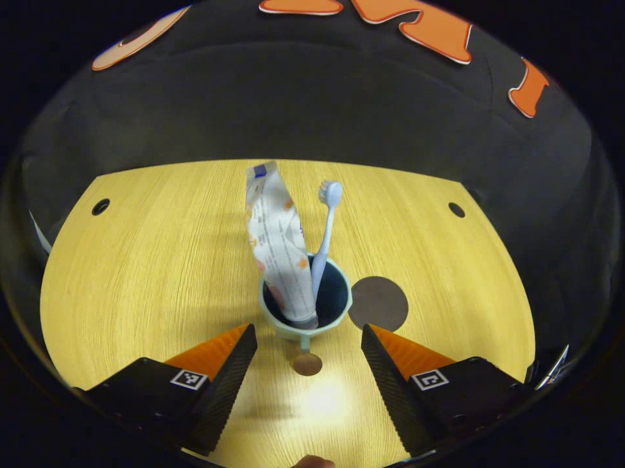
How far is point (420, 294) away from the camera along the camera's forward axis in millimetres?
311

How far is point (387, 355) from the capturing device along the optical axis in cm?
9.4

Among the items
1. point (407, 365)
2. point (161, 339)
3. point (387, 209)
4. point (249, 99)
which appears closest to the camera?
point (407, 365)

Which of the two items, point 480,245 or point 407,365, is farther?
point 480,245

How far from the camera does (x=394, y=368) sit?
7.9 cm

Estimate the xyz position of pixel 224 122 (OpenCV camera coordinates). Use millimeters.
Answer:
(-176, -260, 340)

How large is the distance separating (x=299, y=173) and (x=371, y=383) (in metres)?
0.473

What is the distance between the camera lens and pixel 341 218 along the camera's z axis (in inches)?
15.56

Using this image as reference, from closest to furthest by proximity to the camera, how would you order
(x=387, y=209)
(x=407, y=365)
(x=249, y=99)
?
(x=407, y=365) → (x=249, y=99) → (x=387, y=209)

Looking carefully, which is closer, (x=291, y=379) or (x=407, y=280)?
(x=291, y=379)

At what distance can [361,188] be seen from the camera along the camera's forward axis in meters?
0.458

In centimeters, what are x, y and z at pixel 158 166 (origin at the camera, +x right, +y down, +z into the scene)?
(-40.5, -20.6, 41.2)

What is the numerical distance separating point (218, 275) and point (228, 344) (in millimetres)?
204

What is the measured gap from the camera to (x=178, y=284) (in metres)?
0.266

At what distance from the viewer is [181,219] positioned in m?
0.340

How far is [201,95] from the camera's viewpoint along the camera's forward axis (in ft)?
0.871

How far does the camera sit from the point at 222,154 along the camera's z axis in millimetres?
422

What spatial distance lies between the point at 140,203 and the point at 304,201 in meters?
0.382

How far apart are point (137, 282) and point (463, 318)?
58.3 centimetres

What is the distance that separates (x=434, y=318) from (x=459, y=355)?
10.2 centimetres

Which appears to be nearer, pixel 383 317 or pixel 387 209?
pixel 383 317

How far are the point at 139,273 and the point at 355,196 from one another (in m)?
0.461

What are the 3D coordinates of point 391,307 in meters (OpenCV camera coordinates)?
(0.122, 0.127, 0.285)
